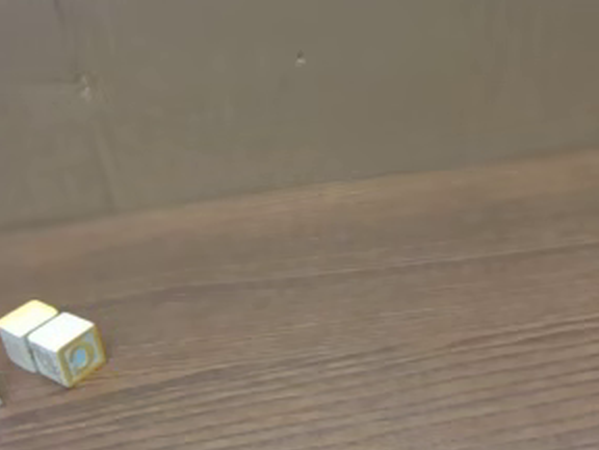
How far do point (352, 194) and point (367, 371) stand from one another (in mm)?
248

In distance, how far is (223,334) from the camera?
44.8cm

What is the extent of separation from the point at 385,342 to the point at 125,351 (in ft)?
0.557

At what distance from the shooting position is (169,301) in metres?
0.495

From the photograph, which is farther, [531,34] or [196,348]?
[531,34]

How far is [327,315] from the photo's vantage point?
452 mm

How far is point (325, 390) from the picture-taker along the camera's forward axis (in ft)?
1.260

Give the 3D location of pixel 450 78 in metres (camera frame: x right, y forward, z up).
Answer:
(0.135, 0.597, 0.131)

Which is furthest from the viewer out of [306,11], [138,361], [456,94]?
[456,94]

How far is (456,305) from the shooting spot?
443 mm

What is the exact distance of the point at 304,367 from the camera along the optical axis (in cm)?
40.6

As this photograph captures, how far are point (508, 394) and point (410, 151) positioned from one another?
0.310 m

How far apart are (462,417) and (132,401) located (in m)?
0.189

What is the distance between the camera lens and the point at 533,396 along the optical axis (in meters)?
0.359

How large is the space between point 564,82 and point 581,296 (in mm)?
254

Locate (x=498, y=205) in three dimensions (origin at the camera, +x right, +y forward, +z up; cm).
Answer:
(16.6, 56.1, 1.7)

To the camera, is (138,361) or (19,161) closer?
(138,361)

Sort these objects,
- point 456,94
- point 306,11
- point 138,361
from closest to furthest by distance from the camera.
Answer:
point 138,361 → point 306,11 → point 456,94

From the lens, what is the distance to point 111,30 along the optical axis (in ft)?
1.863

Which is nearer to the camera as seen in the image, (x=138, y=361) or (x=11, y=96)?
(x=138, y=361)

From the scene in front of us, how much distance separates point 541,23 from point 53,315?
0.460 meters

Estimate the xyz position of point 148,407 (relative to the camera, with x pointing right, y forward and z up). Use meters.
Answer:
(-0.086, 0.392, -0.105)

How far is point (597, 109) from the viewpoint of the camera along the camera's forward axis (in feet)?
2.030
